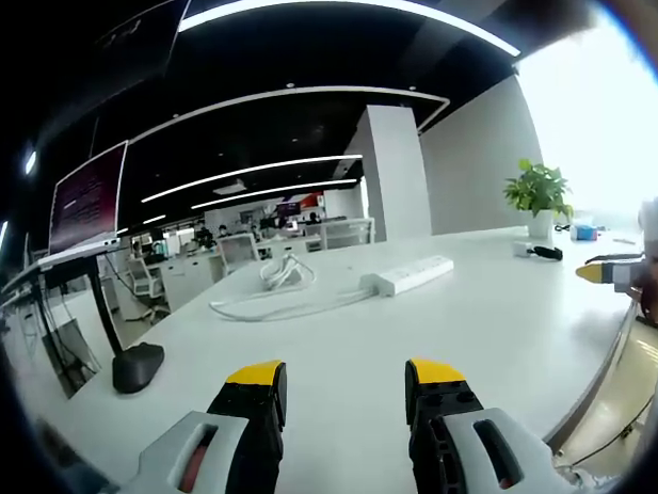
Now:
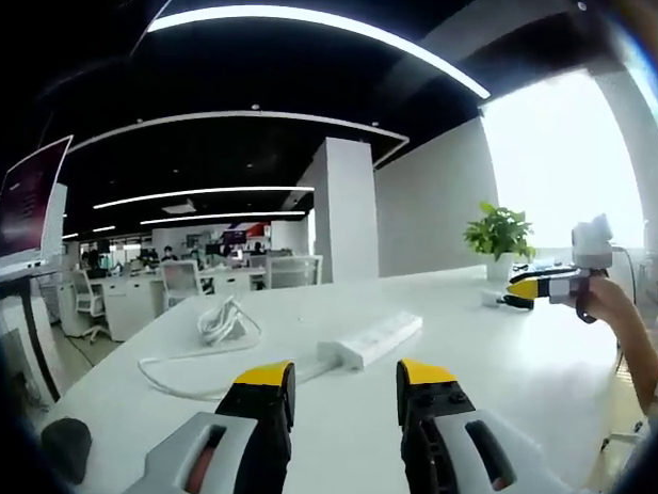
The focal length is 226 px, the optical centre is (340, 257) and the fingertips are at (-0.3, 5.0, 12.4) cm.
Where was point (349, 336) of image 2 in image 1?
[385, 270]
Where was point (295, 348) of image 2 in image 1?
[342, 284]
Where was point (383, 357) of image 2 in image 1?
[413, 289]
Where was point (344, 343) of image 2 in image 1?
[381, 274]
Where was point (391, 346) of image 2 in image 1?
[422, 281]
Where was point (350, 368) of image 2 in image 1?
[384, 295]
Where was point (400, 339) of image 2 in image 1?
[430, 277]
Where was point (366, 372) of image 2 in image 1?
[397, 299]
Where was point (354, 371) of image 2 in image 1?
[387, 298]
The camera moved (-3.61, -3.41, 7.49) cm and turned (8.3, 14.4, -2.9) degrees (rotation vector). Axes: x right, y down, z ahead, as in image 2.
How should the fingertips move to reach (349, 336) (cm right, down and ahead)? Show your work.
Match in image 1: (385, 270)
Lens distortion: too large to triangulate
Estimated depth: about 32.0 cm
Right of the camera: about 1.4 cm
Down from the camera: about 11.6 cm
Offset = (right, down, depth) - fingertips = (1.4, 11.6, 32.0) - (-0.3, 5.0, 12.4) = (1.7, 6.6, 19.6) cm
Would closing now pinch that exact spot? no
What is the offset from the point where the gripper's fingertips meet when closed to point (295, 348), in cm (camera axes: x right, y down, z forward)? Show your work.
Match in image 1: (342, 284)
Lens distortion: too large to triangulate
Estimated depth: about 34.6 cm
Right of the camera: about -7.3 cm
Down from the camera: about 14.9 cm
Offset = (right, down, depth) - fingertips = (-7.3, 14.9, 34.6) - (-0.3, 5.0, 12.4) = (-7.0, 9.9, 22.2) cm
Would closing now pinch that exact spot? no
